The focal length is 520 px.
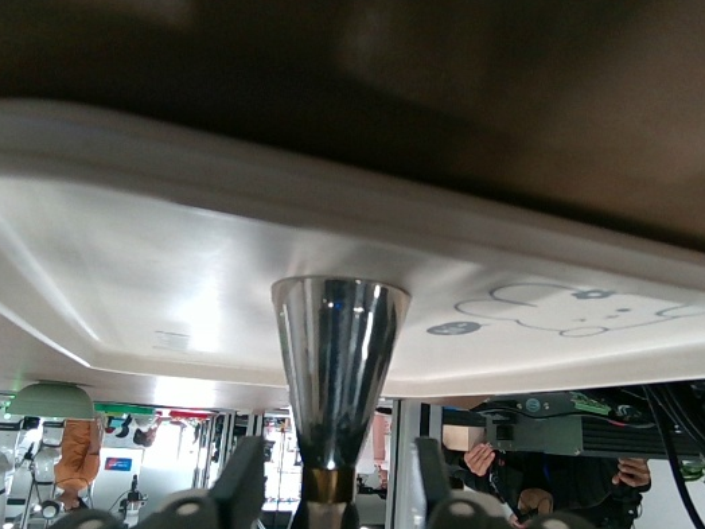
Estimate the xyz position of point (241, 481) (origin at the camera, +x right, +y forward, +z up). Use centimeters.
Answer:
(-2.9, 13.3, -5.6)

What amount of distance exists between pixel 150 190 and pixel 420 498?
0.100 m

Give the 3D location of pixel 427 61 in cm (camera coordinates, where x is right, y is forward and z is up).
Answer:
(0.9, 6.5, 2.5)

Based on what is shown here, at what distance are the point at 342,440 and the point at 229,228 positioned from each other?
0.213 ft

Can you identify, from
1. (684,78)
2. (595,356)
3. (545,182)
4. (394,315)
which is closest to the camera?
(684,78)

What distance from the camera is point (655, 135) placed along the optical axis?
73 mm

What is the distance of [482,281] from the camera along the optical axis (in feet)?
0.442

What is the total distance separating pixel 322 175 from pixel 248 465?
3.69 inches

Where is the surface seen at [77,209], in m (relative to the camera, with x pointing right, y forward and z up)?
(-0.053, 0.102, 0.011)

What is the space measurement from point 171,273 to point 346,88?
0.299 ft

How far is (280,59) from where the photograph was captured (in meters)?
0.066

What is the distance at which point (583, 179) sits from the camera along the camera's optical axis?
0.087 m

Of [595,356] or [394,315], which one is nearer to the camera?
[394,315]

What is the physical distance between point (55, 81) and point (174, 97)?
1.6 cm

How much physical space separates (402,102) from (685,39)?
3.4 centimetres

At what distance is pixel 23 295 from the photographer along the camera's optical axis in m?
0.152

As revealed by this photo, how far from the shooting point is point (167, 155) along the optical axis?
0.234 ft

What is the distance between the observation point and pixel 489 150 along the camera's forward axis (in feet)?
0.268

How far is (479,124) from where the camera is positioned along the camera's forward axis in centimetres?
7.6

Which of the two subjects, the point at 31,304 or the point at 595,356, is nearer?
the point at 31,304

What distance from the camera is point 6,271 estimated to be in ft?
0.430

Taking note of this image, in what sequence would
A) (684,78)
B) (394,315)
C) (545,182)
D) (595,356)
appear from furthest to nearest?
(595,356), (394,315), (545,182), (684,78)

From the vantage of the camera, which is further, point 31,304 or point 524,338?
point 524,338
